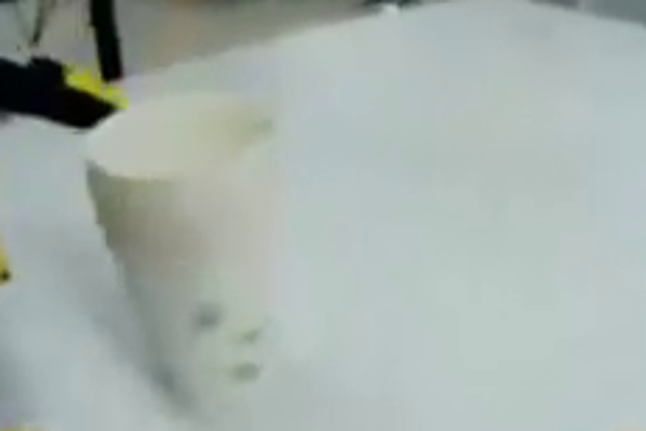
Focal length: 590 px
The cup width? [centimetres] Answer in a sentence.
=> It measures about 5.7cm.
